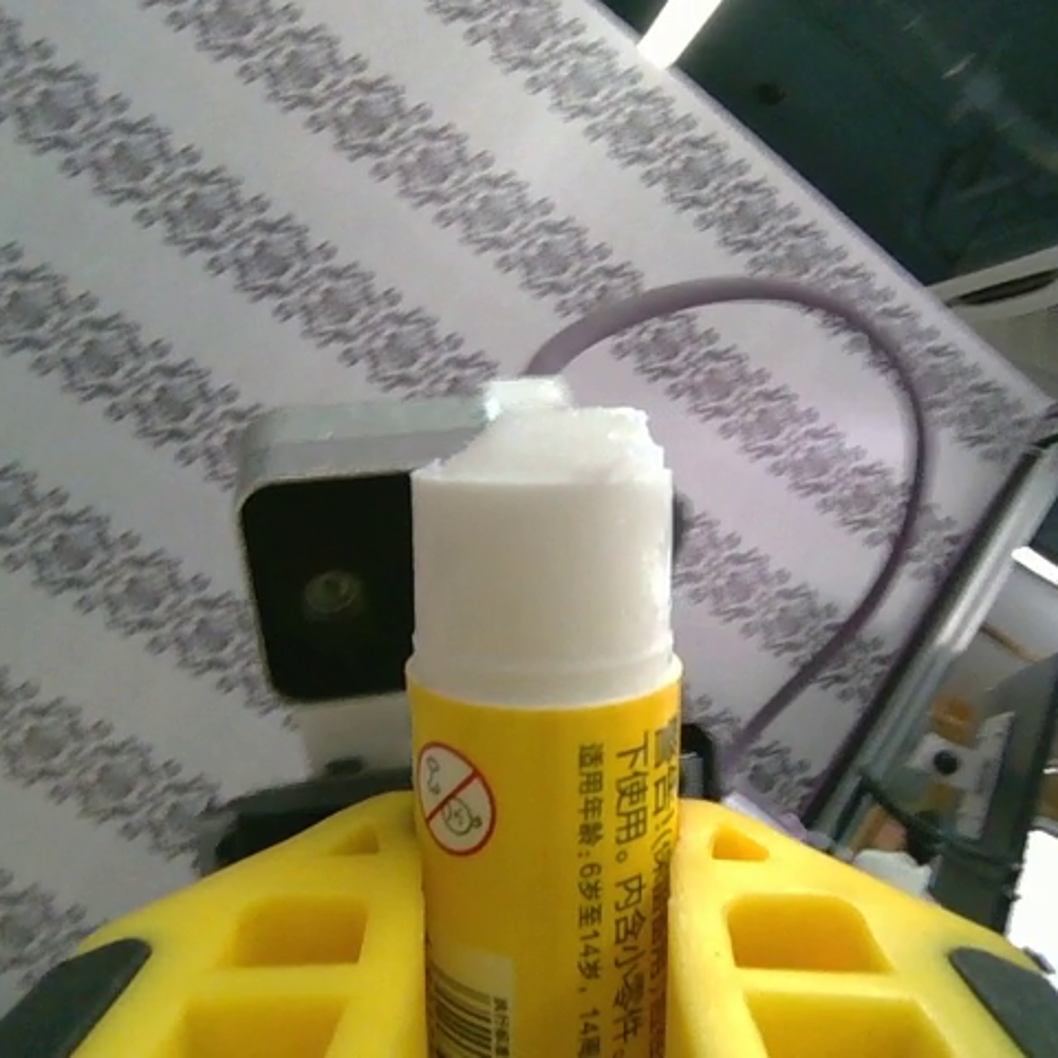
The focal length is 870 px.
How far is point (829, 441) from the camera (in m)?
0.786
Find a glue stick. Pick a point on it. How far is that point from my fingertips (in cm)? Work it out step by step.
Where the fingertips would meet: at (546, 852), depth ≈ 9.4 cm
Glue stick: at (545, 671), depth ≈ 7.2 cm
Forward = object depth - fingertip depth = 7.2 - 9.4 = -2.2 cm
Right of the fingertips ≈ 0.0 cm
Down from the fingertips ≈ -2.3 cm
Straight-line distance = √(forward² + right² + down²) = √((-2.2)² + 0.0² + (-2.3)²) = 3.2 cm
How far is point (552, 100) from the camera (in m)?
0.702
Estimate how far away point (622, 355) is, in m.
0.734
